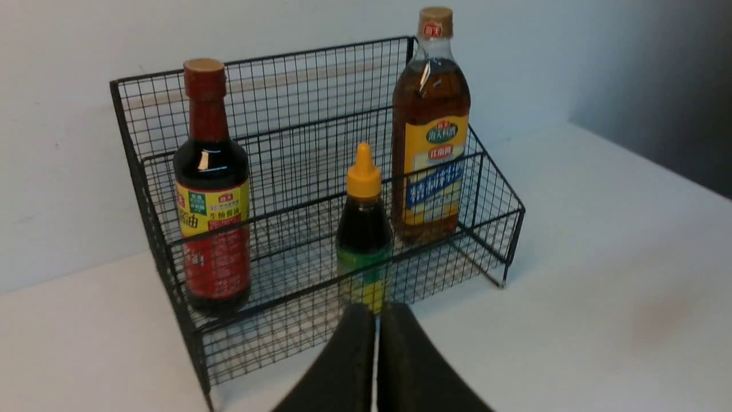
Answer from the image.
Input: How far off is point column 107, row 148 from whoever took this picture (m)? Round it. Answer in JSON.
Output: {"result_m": 0.55}
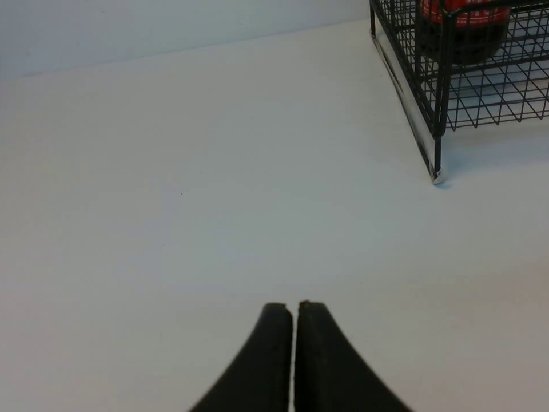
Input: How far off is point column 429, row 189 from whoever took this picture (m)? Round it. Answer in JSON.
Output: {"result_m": 0.33}
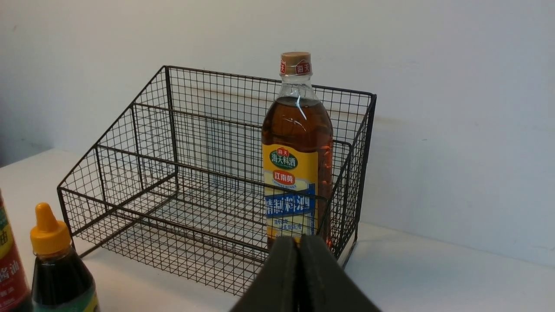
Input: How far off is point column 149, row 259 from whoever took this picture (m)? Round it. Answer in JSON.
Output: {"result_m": 0.59}
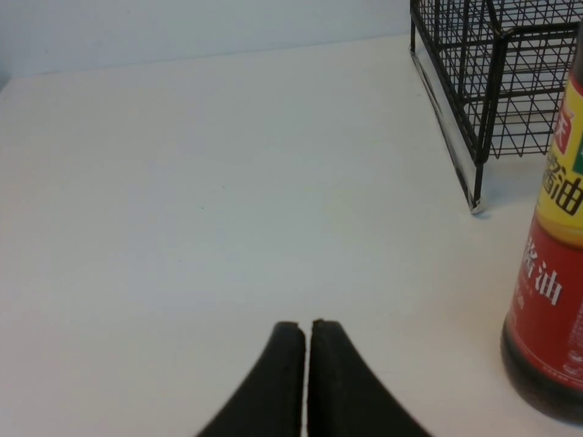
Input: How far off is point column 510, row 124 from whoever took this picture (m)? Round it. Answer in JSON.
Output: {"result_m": 0.40}
